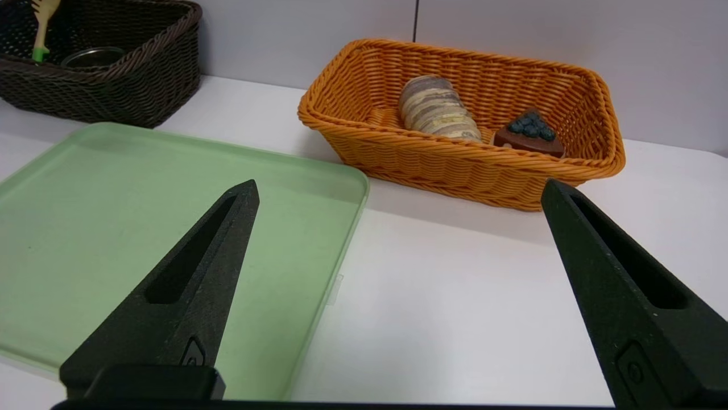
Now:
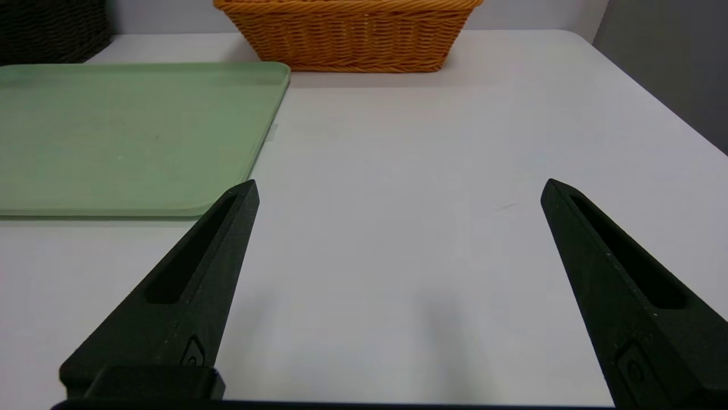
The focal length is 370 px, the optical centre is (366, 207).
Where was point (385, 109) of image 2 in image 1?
[469, 273]
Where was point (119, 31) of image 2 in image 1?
[208, 71]
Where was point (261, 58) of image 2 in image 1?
[342, 160]
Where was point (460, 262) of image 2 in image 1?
out of view
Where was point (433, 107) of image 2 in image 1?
[527, 281]
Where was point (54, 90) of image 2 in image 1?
[135, 163]
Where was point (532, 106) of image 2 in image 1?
hidden
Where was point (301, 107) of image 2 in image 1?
[374, 247]
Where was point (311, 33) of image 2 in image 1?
[400, 157]
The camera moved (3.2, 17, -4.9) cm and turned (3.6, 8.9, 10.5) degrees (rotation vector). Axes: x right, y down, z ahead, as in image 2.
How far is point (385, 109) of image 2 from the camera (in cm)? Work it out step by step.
Same point in image 1: (469, 273)
Lens distortion: small
With the camera's turn undone = (469, 273) rotated by (-3.6, -8.9, -10.5) degrees = (422, 280)
Parallax in y = 280 − 109 = 171 px
Pixels from centre = 280 − 207 = 73 px
Depth = (focal length × move down − pixels from centre × move ahead) / parallax = (370 × 17 − 73 × (-4.9)) / 171 = (6290 − (-357.7)) / 171 = 6647.7 / 171 = 38.9 cm
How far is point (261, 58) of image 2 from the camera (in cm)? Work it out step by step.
Same point in image 1: (342, 160)
Lens distortion: small
With the camera's turn undone = (342, 160) rotated by (-3.6, -8.9, -10.5) degrees = (278, 193)
Parallax in y = 193 − 58 = 135 px
Pixels from centre = 193 − 207 = -14 px
Depth = (focal length × move down − pixels from centre × move ahead) / parallax = (370 × 17 − (-14) × (-4.9)) / 135 = (6290 − 68.6) / 135 = 6221.4 / 135 = 46.1 cm
